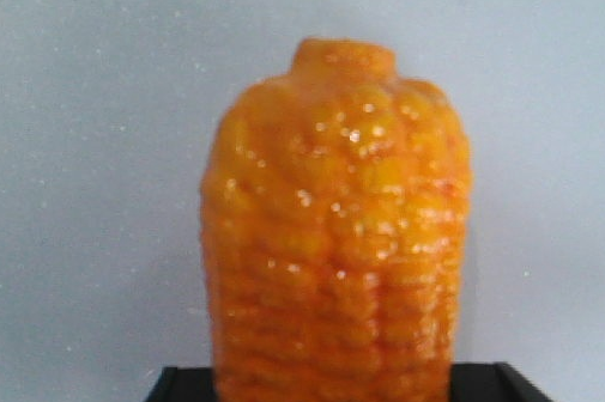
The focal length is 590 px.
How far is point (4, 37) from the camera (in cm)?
12.2
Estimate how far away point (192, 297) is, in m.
0.13
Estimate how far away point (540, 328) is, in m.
0.14
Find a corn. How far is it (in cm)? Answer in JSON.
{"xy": [334, 188], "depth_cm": 8.1}
